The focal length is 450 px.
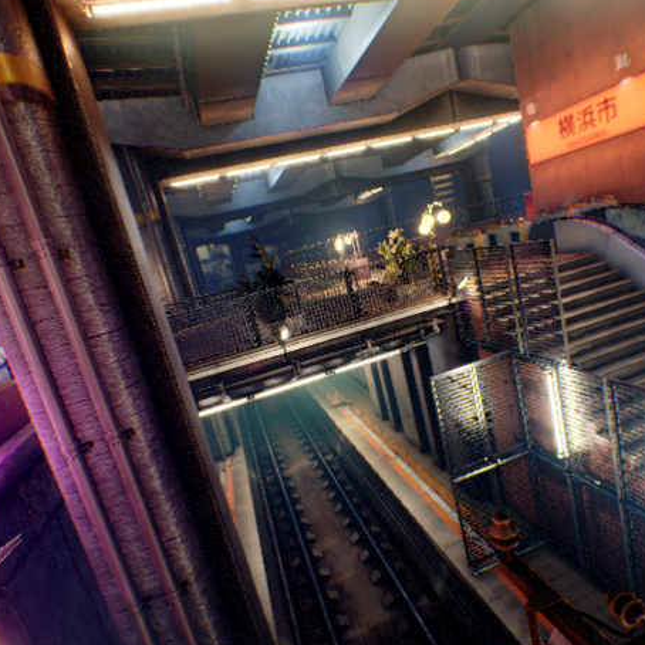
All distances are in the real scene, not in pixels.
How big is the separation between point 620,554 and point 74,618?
976cm

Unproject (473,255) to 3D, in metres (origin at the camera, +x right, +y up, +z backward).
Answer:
(3.48, 1.52, -10.28)

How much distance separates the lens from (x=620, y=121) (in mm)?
15006

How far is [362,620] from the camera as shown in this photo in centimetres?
1135

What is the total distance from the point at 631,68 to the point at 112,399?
17.7m

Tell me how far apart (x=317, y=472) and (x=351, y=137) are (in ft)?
50.9

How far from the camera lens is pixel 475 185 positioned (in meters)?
47.2

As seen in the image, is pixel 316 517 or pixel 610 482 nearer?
pixel 610 482

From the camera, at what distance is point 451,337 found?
12068mm

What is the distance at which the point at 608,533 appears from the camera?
341 inches

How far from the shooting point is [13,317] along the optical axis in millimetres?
5763

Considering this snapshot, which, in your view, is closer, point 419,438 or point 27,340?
point 27,340

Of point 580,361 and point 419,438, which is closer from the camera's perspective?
point 580,361

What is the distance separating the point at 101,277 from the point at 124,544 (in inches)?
152

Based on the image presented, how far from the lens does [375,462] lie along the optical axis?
16778mm

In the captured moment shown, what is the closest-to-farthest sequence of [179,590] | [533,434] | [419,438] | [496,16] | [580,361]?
[179,590]
[580,361]
[533,434]
[419,438]
[496,16]

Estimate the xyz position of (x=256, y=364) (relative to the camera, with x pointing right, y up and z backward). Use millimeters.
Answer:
(-1552, -1033, -10944)

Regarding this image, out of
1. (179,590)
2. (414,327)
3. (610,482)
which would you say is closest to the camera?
(179,590)

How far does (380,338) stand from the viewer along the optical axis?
1173 centimetres

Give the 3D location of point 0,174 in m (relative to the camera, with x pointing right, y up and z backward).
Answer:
(-3.94, 1.81, -5.91)

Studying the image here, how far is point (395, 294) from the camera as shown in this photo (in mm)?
11749

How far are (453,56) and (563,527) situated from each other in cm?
2032

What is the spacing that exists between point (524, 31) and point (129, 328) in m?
19.6
